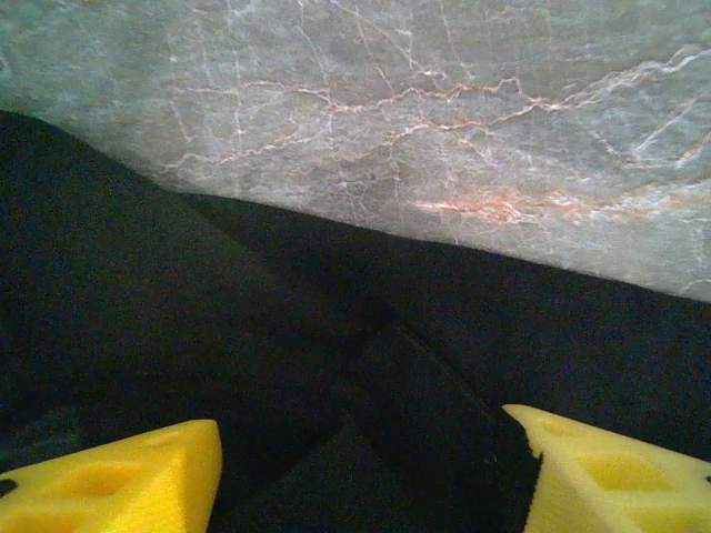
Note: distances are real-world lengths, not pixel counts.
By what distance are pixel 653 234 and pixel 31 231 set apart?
0.184 m

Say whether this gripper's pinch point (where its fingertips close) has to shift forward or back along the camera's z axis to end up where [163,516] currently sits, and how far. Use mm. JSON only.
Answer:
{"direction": "back", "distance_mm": 26}

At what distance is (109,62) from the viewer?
126mm

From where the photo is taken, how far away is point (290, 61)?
12.6 centimetres

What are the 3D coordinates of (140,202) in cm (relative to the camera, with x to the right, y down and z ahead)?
(-6.1, -1.9, 12.6)

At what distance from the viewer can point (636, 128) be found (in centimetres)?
12.7

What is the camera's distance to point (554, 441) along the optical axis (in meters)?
0.074

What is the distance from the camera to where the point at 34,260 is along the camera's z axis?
12.5cm

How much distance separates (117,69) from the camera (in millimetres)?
127

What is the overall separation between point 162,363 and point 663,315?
15.3cm

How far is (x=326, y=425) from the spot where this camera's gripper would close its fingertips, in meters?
0.041

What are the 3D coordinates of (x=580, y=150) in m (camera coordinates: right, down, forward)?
(0.068, -0.035, 0.128)

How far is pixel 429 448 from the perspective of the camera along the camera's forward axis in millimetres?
125

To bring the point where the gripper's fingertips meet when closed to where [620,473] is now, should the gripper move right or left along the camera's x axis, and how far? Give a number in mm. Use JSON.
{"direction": "right", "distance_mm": 43}

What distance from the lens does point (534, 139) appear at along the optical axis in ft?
0.420

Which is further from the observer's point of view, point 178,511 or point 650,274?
point 650,274

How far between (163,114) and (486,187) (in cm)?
9.8

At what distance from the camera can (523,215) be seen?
132 mm

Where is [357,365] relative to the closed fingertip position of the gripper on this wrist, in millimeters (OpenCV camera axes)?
(1, -4, 41)

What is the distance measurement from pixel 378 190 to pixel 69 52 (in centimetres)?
9.9

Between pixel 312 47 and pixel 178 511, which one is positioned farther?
pixel 312 47

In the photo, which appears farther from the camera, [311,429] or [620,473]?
[311,429]

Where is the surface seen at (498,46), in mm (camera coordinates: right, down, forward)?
(42, -63, 124)

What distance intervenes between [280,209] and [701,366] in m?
0.135

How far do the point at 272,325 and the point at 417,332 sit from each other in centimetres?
4.4
